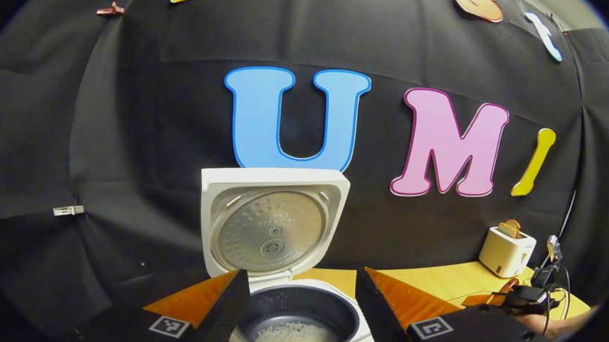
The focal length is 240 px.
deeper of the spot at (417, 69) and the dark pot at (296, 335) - The spot at (417, 69).
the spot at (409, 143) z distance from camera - 54.1 cm.
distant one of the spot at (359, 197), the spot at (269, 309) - The spot at (359, 197).
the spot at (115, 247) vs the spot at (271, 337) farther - The spot at (115, 247).
